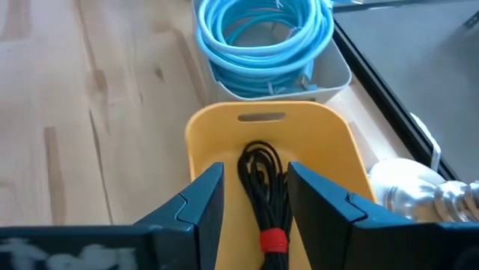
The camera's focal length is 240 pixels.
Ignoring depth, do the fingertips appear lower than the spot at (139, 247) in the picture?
Nope
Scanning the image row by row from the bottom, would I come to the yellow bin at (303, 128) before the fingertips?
Nope
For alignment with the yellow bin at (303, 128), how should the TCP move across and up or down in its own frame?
2.1 inches right; 1.0 inches down
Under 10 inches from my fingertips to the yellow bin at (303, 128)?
Yep
